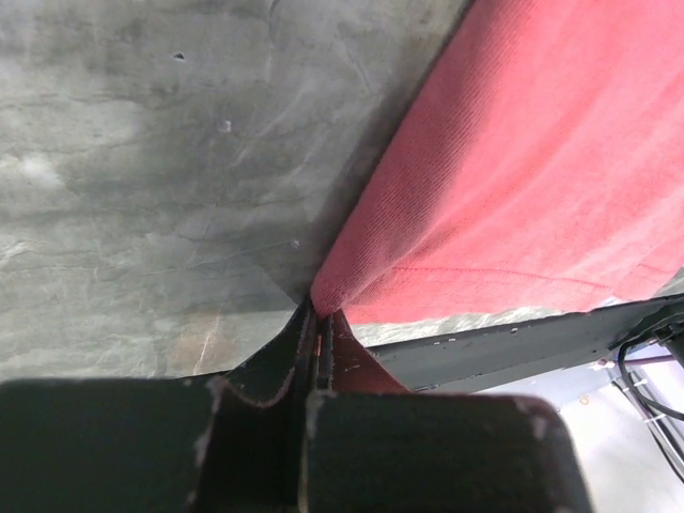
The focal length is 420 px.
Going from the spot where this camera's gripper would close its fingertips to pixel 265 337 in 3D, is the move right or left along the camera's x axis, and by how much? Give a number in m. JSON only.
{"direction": "left", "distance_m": 0.022}

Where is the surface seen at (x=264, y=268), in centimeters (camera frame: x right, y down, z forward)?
(-2.2, 0.3, 12.3)

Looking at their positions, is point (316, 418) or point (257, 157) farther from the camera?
point (257, 157)

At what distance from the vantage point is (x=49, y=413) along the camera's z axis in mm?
32

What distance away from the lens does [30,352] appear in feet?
0.385

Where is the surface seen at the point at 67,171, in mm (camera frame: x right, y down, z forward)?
(-51, -16, 77)

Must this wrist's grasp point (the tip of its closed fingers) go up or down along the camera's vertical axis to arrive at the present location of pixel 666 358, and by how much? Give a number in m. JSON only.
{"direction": "down", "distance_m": 0.094}

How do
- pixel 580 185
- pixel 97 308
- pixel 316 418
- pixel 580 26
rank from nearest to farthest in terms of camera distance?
pixel 316 418 → pixel 580 26 → pixel 97 308 → pixel 580 185

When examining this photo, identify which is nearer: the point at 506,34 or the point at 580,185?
the point at 506,34

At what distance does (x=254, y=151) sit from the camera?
8.8 cm

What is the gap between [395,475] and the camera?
3.0cm

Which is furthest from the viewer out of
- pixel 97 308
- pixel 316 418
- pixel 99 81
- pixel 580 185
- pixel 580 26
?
pixel 580 185

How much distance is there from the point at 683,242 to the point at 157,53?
264 mm

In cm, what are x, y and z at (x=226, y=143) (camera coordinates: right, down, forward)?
(-2.3, -2.3, 8.4)

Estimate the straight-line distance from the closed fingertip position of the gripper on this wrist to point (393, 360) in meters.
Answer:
0.094

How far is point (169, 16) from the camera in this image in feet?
0.206

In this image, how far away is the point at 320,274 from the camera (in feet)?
0.430

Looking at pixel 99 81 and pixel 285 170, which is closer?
pixel 99 81

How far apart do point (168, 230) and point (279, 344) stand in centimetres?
3.8

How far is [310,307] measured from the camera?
0.134 metres

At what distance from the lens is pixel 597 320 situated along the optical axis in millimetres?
315

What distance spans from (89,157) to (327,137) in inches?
1.84

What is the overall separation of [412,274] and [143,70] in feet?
0.352

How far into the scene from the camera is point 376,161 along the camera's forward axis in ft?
0.337

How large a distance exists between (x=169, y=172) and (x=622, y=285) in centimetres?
25.2

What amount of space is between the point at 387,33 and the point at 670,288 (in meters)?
0.346

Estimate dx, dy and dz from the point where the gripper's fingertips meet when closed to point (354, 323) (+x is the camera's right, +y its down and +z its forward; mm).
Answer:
(11, 8, 19)
